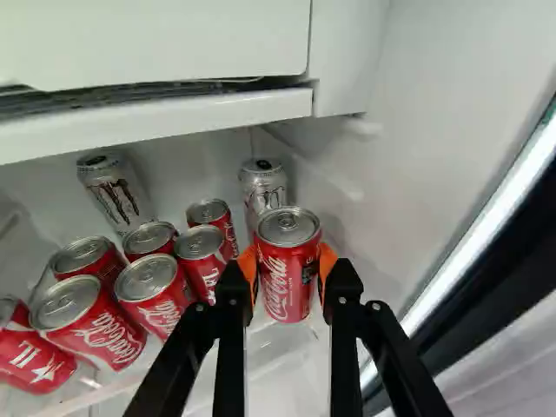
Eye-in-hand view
Operator: How far is the silver can seen at (262, 185) from me, looking through this camera? Measure in centimeters.
Robot: 25.8 cm
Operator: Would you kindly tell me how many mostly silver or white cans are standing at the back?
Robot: There are two mostly silver or white cans at the back.
Operator: Ranking the spot at (518, 60) and the upright red soda can seen at (285, 289) by distance from the camera, which comes out farther?
Robot: the upright red soda can seen at (285, 289)
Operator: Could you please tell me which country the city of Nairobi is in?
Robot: Nairobi is in Kenya.
Operator: The spot at (452, 384) is how far from the camera? Measure in centimeters.
Robot: 15.9 cm
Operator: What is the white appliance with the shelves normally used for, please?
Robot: Keeping food and drinks cold
Operator: How far is the spot at (58, 307) from me, looking through this camera? Measure in centimeters.
Robot: 16.9 cm
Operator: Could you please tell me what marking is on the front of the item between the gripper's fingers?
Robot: White cursive lettering
